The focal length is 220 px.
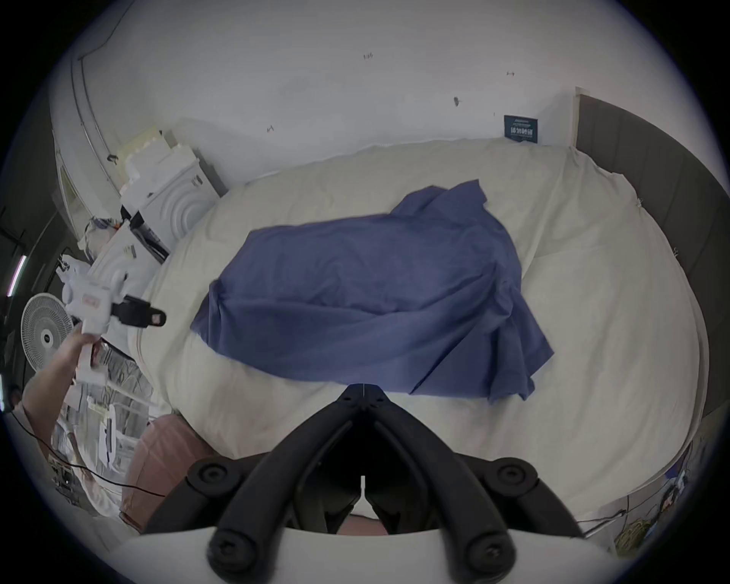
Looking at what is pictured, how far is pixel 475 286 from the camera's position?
26.3 cm

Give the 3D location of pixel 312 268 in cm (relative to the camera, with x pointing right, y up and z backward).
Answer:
(-10.0, 4.6, -39.9)

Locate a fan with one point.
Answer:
(43, 332)

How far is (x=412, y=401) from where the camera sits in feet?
0.734

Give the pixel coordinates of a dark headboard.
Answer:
[651, 178]

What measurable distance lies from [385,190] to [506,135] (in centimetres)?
77.7

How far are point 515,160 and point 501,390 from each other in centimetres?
70.2

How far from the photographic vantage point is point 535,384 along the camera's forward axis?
18.7 cm

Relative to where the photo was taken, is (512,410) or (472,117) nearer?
(512,410)

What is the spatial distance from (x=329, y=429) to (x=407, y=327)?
0.208 meters

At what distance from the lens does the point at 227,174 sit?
120.1 centimetres

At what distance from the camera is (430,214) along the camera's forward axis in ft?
1.237

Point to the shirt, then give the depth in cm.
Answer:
(375,295), 32.3 cm

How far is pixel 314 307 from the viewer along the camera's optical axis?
32.8 cm

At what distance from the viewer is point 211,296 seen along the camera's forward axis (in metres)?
0.415

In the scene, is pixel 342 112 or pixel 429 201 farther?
pixel 342 112

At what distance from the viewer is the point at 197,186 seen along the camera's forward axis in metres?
1.041

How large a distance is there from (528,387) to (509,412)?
3.4 centimetres

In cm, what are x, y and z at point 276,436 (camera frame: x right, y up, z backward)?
(-11.8, -19.1, -23.0)

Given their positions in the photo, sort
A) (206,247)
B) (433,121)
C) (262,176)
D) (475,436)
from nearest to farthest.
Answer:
(475,436) < (206,247) < (433,121) < (262,176)
